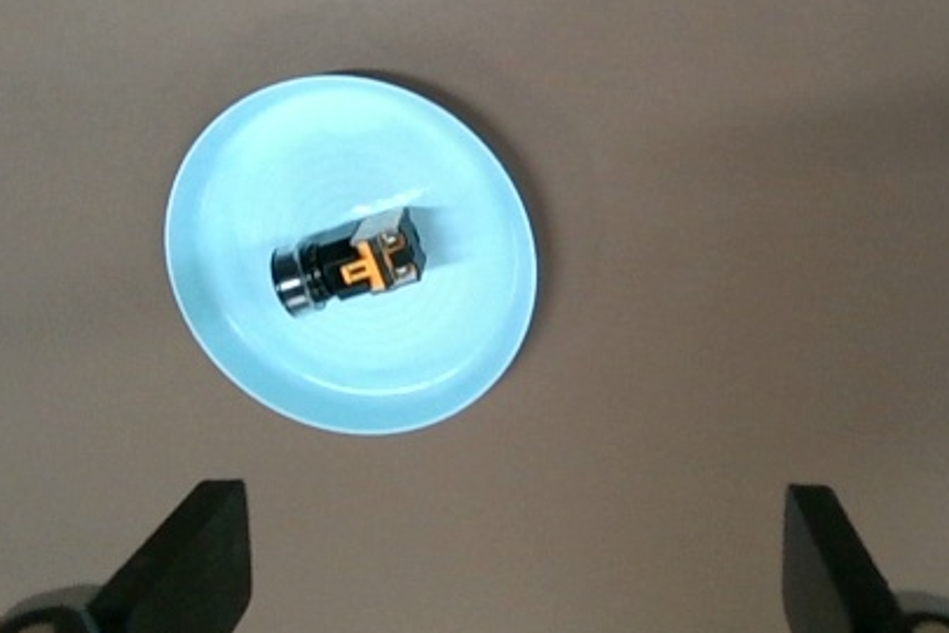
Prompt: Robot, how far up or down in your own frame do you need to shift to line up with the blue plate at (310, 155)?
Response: Up 55 mm

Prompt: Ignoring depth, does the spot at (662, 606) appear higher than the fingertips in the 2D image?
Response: No

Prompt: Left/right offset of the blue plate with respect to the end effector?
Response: Left 118 mm

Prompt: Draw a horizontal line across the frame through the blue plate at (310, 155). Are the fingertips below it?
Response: Yes

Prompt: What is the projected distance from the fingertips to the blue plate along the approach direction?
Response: About 280 mm

